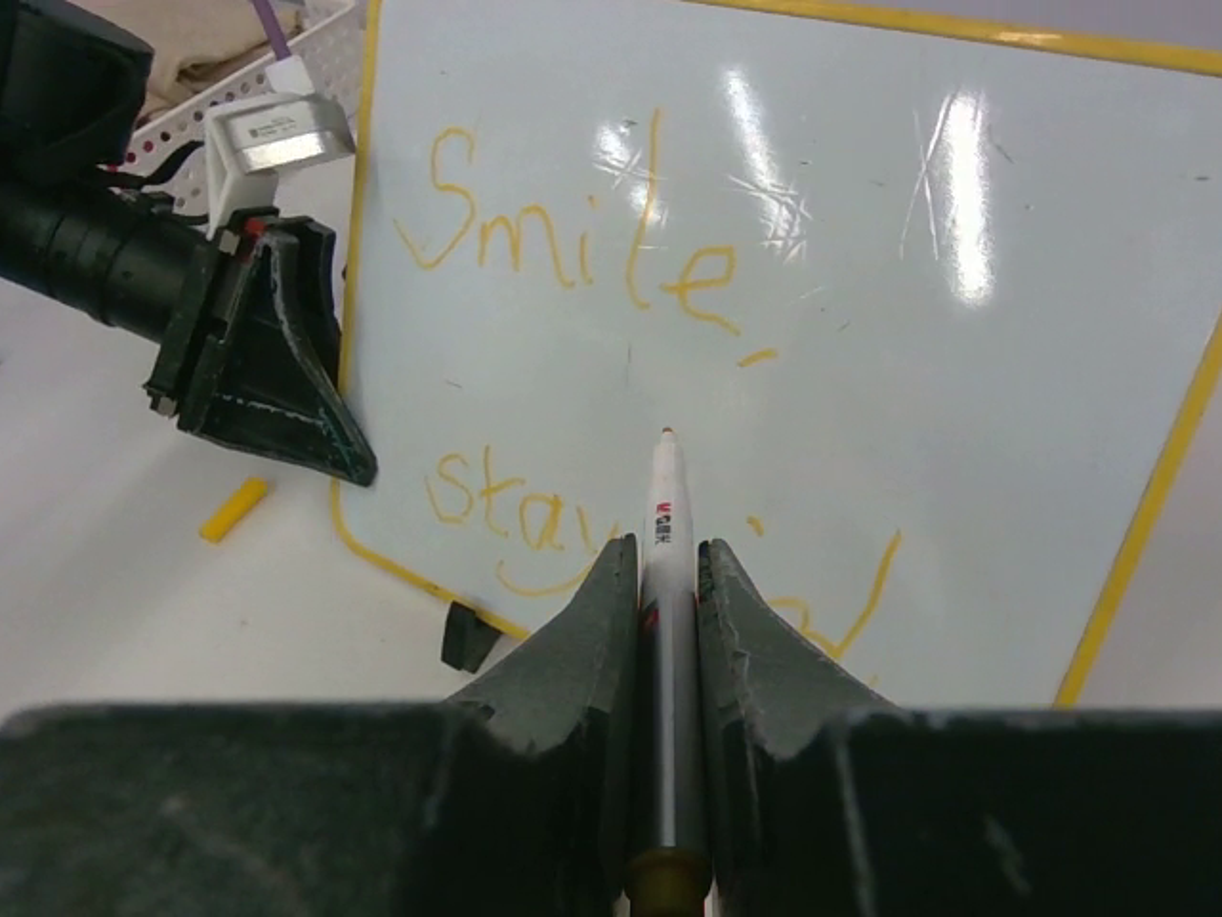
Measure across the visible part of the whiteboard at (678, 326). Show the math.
Actual size ≈ 34.7 cm
Endpoints: (350, 281), (1203, 398)
Size in the image = sqrt((1203 - 350)^2 + (398 - 281)^2) = 861 px
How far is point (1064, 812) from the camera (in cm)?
3.2
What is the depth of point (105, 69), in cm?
33.2
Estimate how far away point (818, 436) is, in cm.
31.5
